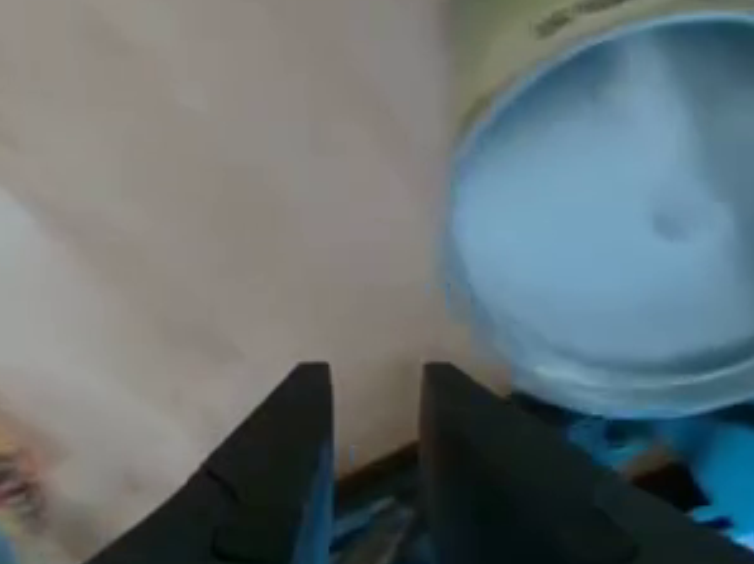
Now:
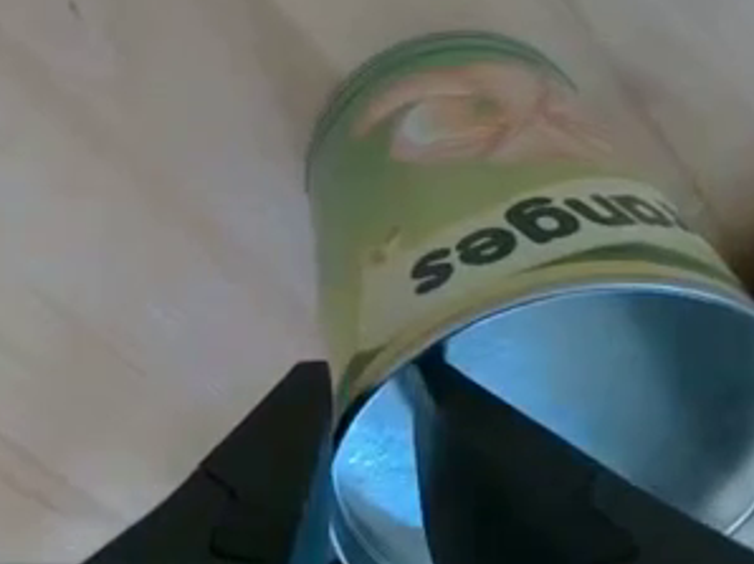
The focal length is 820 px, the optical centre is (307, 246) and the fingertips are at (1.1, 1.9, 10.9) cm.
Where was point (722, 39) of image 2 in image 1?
out of view
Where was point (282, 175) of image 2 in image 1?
[423, 27]
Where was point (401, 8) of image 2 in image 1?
out of view
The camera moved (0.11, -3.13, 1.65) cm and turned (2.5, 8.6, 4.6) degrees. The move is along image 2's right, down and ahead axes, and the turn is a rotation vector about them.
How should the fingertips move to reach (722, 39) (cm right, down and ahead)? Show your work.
Match in image 1: out of view, so can't triangulate
Estimated depth ≈ 17.6 cm
Right of the camera = (x - centre x) × depth / focal length = (722 - 307) × 17.6 / 820 = 8.9 cm
Down from the camera = (y - centre y) × depth / focal length = (39 - 246) × 17.6 / 820 = -4.4 cm
From the fingertips = (right, down, depth) - fingertips = (8.9, -4.4, 17.6) - (1.1, 1.9, 10.9) = (7.8, -6.3, 6.7) cm
Would closing now pinch that exact spot? no
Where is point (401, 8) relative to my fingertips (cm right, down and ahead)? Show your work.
Match in image 1: out of view, so can't triangulate
Estimated depth ≈ 17.2 cm
Right of the camera = (x - centre x) × depth / focal length = (401 - 307) × 17.2 / 820 = 2.0 cm
Down from the camera = (y - centre y) × depth / focal length = (8 - 246) × 17.2 / 820 = -5.0 cm
From the fingertips = (right, down, depth) - fingertips = (2.0, -5.0, 17.2) - (1.1, 1.9, 10.9) = (0.9, -6.9, 6.3) cm
Would closing now pinch that exact spot? no
